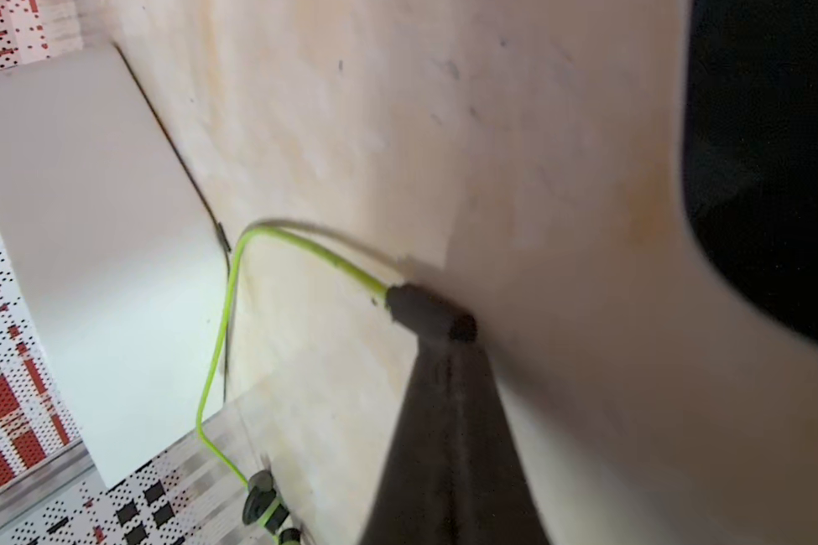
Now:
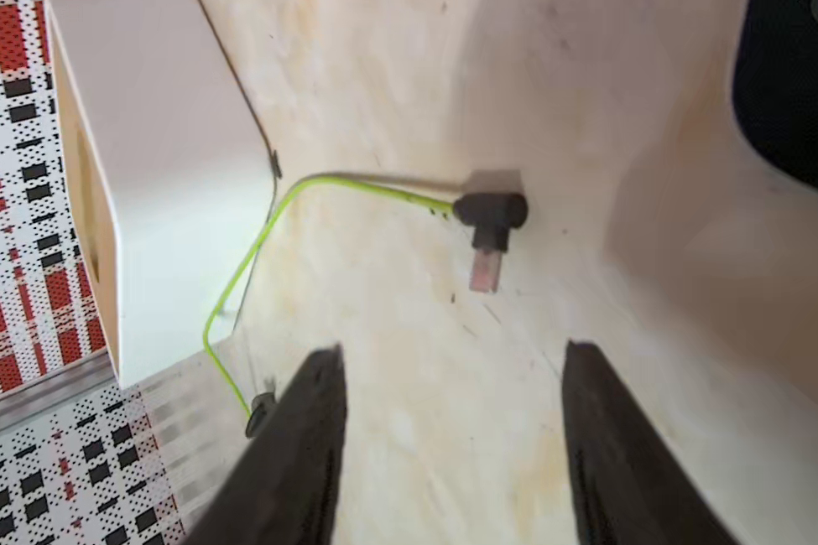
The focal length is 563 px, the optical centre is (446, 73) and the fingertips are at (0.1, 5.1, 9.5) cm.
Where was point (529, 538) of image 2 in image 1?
out of view
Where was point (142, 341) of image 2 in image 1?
[114, 441]
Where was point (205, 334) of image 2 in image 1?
[200, 408]
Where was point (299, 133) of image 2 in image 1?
[236, 205]
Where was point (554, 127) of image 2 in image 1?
[482, 216]
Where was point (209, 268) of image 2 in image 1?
[174, 355]
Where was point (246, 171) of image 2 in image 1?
[191, 253]
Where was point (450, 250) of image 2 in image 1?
[398, 346]
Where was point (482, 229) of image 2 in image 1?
[425, 352]
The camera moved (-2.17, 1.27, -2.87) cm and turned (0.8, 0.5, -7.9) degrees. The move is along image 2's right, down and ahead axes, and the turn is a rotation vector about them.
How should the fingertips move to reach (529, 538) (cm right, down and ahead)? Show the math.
Match in image 1: out of view, so can't triangulate
Depth by eye ≈ 15.4 cm
Right of the camera ≈ 2.3 cm
Down from the camera ≈ 11.9 cm
Offset = (right, down, depth) - fingertips = (2.3, 11.9, 15.4) - (0.1, 5.1, 9.5) = (2.2, 6.8, 5.9) cm
Is that point where the fingertips would close? no
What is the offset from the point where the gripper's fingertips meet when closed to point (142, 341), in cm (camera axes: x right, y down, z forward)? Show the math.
Match in image 1: (114, 441)
Lens distortion: small
Without the rotation = (114, 441) rotated by (-0.8, -0.5, 7.9) degrees = (56, 404)
Parallax in x = 56 - 142 = -86 px
Pixels from centre = 56 - 446 = -390 px
Depth = (focal length × move right - pixels from centre × move ahead) / parallax = (563 × (-2.17) - (-390) × (-2.87)) / (-86) = (-1221.71 - 1119.3) / (-86) = -2341.01 / (-86) = 27.2 cm
Right of the camera ≈ -14.8 cm
Down from the camera ≈ 12.1 cm
Offset = (right, down, depth) - fingertips = (-14.8, 12.1, 27.2) - (0.1, 5.1, 9.5) = (-14.9, 7.0, 17.7) cm
Is that point where the fingertips would close? no
